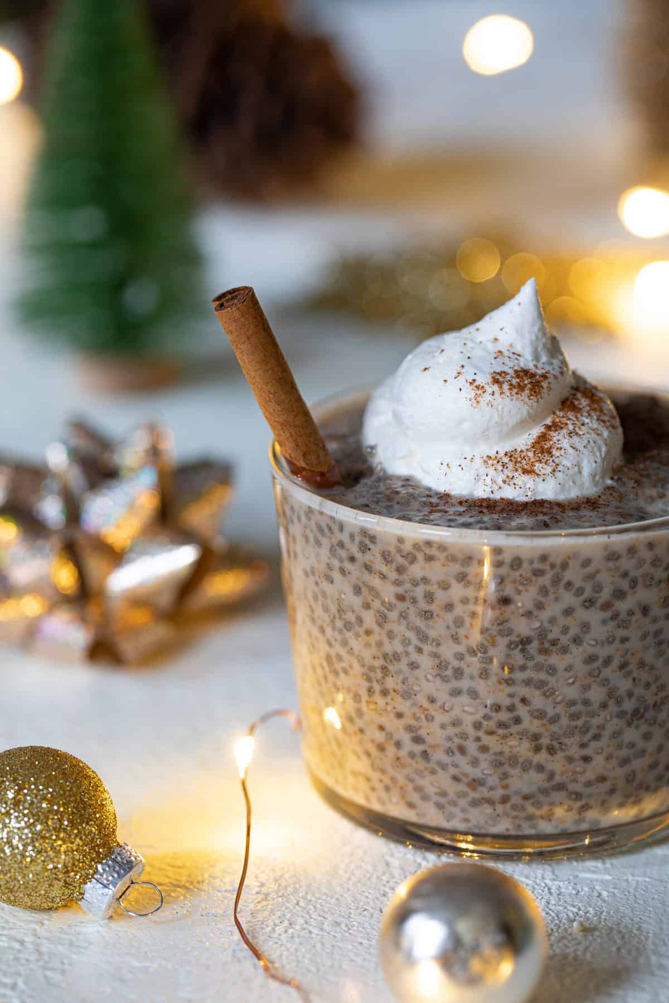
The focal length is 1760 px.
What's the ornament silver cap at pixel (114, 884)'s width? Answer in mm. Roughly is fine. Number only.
13
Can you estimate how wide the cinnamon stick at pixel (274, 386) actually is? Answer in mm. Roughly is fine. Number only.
8
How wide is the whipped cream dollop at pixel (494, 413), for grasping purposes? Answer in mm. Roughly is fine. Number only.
47
